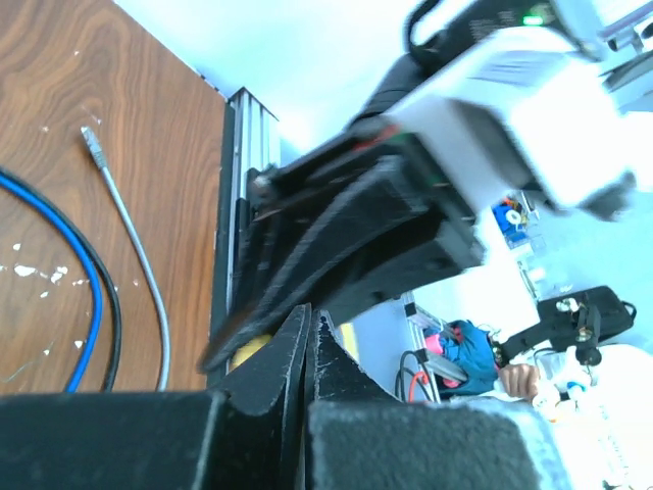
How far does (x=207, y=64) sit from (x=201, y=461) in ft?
2.47

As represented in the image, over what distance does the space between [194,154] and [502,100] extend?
495 mm

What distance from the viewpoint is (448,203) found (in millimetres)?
159

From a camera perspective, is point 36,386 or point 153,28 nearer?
point 36,386

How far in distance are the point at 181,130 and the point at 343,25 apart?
0.33 meters

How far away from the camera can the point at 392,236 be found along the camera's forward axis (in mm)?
171

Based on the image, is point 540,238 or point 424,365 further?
point 540,238

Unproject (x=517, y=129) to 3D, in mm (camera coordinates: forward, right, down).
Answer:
(105, 49, -32)

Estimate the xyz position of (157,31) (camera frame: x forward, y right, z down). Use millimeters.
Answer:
(613, -273, -338)

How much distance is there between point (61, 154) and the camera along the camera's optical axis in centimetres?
37.0

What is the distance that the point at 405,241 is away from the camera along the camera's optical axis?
164mm

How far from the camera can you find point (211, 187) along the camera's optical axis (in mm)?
540

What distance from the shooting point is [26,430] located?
31 mm

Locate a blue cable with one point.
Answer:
[96,306]

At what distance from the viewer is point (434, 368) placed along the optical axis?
882 millimetres

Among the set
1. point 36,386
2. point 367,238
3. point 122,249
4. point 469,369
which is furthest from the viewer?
point 469,369

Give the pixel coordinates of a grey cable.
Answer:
[132,236]

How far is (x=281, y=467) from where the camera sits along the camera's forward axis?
0.06 metres

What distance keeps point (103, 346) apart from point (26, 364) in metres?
0.06
